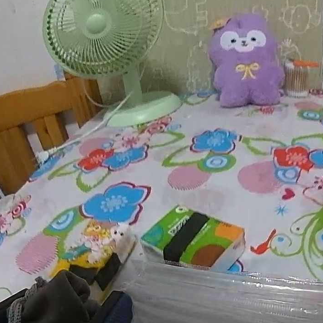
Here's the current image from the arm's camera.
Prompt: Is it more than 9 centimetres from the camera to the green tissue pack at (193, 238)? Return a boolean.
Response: True

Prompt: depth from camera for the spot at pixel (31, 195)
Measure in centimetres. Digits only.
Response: 40.4

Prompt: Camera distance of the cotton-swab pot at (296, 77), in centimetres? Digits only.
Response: 52.2

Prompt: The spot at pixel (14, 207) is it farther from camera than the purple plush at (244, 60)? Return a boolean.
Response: False

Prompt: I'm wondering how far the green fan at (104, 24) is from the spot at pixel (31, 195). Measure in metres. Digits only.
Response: 0.286

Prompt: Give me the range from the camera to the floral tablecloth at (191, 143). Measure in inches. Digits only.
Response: 16.6

